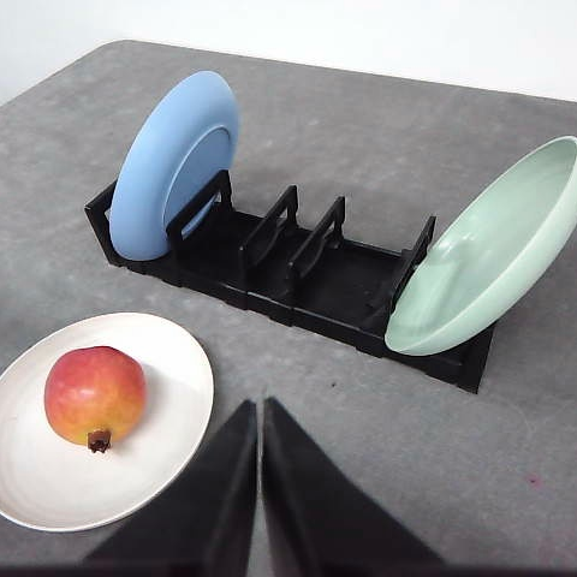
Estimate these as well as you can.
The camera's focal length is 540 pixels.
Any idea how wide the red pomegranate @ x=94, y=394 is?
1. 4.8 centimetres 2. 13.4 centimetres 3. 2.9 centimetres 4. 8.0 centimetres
4.
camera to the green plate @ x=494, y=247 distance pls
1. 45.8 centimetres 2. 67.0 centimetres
1.
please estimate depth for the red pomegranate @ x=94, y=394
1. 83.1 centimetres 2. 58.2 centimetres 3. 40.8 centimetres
3.
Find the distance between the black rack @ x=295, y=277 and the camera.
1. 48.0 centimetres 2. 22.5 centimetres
1.
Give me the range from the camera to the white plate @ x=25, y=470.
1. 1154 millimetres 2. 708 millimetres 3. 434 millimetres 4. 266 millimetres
3.
